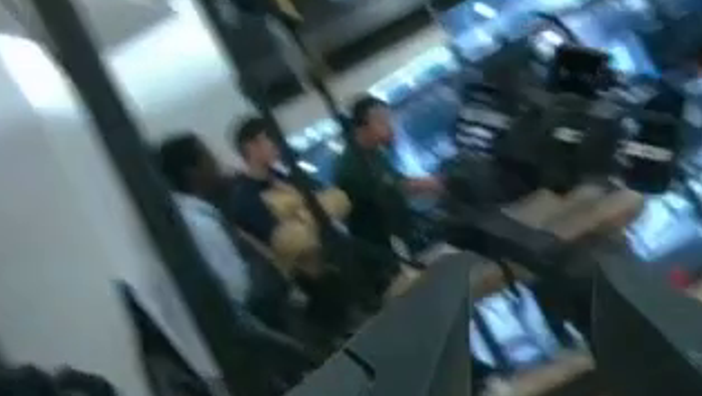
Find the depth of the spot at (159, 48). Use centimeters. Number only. 415.9
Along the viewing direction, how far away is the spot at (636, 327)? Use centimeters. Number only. 8.5
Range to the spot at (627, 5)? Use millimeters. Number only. 3908
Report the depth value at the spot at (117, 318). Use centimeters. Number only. 399.1
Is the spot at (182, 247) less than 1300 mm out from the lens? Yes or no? Yes
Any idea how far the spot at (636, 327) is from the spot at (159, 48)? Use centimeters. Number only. 428.9
